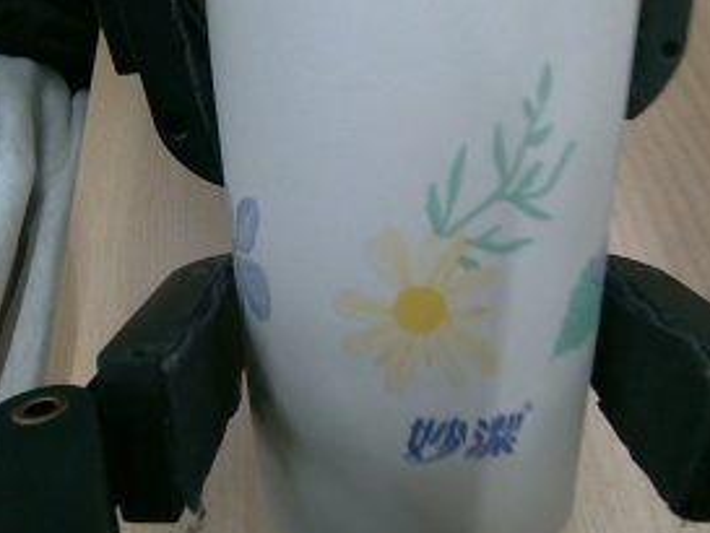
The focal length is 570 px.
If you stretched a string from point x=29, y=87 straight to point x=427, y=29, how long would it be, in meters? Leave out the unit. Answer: 0.261
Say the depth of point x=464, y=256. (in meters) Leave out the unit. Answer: 0.066
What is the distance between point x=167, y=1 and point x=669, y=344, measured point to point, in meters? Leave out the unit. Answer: 0.082
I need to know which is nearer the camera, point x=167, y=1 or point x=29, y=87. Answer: point x=167, y=1
